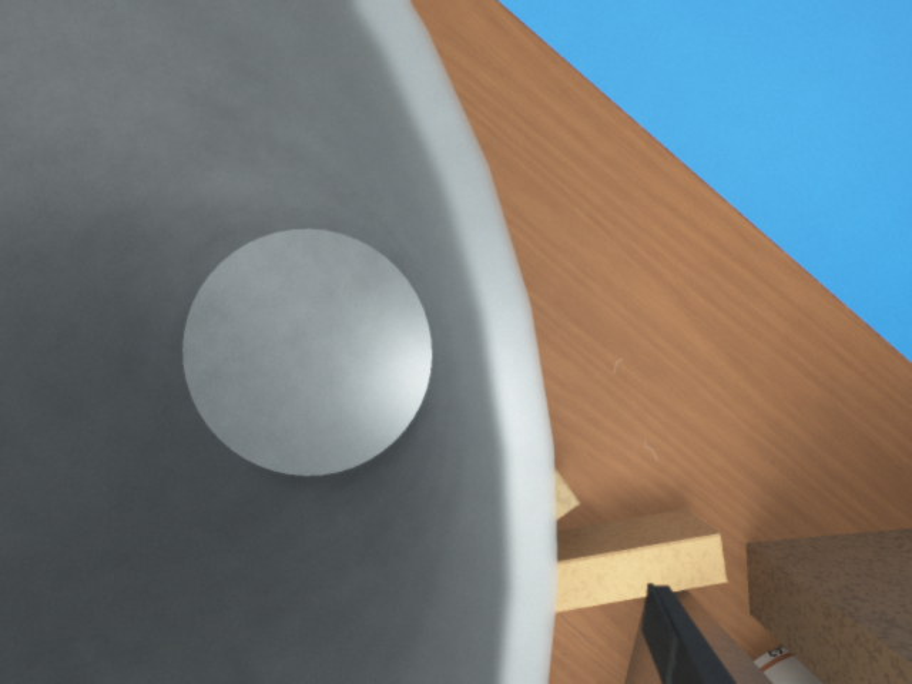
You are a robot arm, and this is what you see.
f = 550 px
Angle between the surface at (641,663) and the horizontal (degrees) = 90°
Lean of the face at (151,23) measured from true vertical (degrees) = 2°
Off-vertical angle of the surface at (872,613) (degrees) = 0°
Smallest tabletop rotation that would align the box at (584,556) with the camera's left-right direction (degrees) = 9°
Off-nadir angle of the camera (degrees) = 3°
